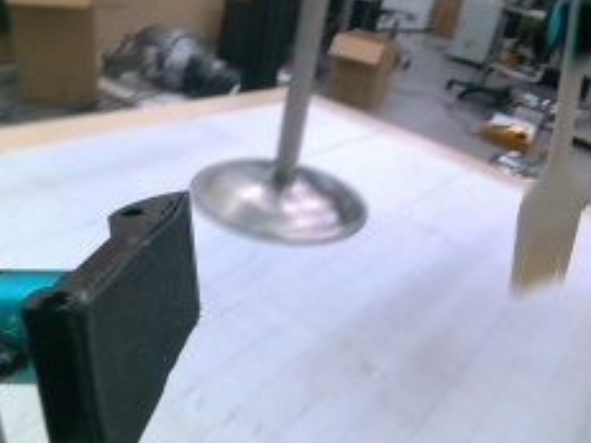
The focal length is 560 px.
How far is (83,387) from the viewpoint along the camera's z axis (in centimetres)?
6.8

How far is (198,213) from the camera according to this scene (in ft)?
1.411

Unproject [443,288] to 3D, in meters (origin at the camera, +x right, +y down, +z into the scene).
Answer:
(0.107, 0.048, 0.394)

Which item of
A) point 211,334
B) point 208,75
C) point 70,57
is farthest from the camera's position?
point 208,75

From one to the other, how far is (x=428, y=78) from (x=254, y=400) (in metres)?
4.035

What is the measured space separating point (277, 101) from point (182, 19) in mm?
2694

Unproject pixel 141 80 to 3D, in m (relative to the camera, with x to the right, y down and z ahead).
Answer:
(-0.693, -0.645, 2.593)

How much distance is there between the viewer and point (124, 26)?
2876mm

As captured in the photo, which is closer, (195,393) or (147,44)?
(195,393)

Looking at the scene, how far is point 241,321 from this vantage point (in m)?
0.328

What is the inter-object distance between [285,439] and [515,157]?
2674mm

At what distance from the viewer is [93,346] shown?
68 millimetres

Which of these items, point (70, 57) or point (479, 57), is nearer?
point (70, 57)

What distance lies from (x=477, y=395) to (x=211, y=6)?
3.332 meters

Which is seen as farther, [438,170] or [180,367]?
[438,170]

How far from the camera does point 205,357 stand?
0.977 feet

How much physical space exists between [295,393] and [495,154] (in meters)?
2.641

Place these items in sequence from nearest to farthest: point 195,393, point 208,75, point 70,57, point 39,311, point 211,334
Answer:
point 39,311
point 195,393
point 211,334
point 70,57
point 208,75

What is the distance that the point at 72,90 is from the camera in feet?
7.511

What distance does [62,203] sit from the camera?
1.344 feet

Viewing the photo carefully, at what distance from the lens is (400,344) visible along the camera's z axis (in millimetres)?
331

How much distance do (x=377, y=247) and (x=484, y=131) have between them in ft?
8.918

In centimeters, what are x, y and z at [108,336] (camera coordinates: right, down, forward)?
(-2.3, 1.4, 7.1)
